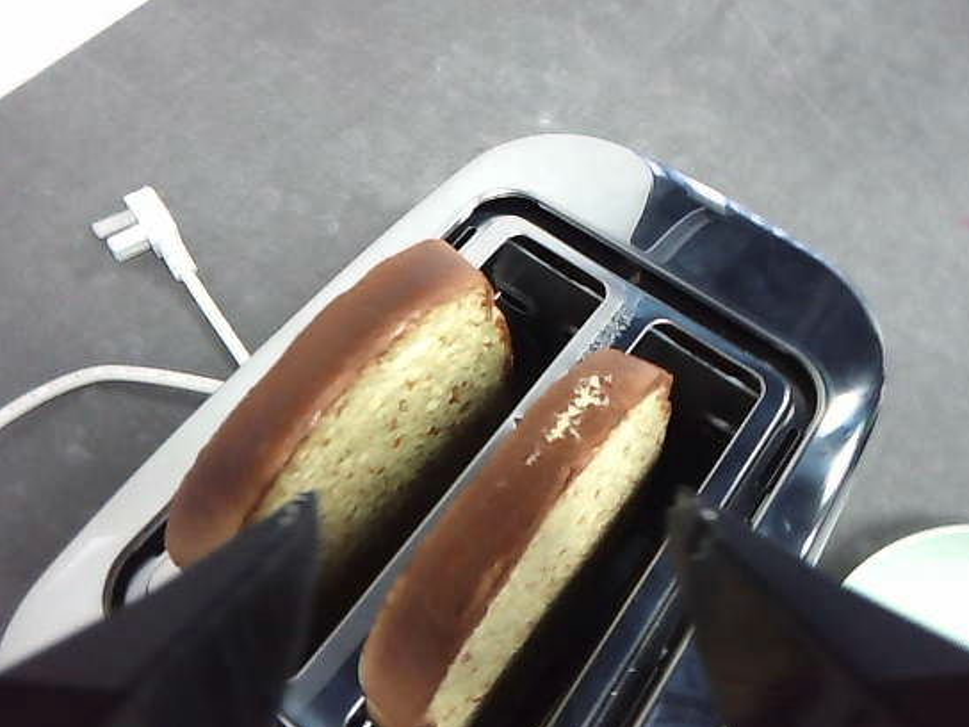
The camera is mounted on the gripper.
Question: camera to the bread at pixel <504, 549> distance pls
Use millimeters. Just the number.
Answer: 151

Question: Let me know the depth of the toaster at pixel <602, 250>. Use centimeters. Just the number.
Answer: 24.6

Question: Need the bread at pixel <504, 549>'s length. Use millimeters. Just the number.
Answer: 94

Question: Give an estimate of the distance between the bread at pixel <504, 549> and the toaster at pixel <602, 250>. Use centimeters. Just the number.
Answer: 12.1

